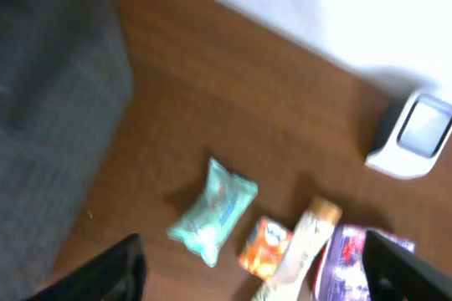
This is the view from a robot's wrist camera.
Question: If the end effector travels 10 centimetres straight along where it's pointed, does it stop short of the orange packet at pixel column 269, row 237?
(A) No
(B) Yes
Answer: B

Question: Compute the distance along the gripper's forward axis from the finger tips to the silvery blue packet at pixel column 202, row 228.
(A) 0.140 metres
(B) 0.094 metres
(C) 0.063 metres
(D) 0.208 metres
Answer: D

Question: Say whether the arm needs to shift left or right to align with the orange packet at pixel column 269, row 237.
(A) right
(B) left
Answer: A

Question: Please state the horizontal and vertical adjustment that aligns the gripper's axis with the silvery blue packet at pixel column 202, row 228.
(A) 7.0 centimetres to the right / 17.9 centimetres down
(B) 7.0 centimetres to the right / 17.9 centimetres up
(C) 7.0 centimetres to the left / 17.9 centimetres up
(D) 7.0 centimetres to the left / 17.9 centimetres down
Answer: D

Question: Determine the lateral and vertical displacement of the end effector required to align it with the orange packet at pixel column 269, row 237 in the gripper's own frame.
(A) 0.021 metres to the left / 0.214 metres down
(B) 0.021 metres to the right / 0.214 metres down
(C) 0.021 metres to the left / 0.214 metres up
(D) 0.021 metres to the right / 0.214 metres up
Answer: B

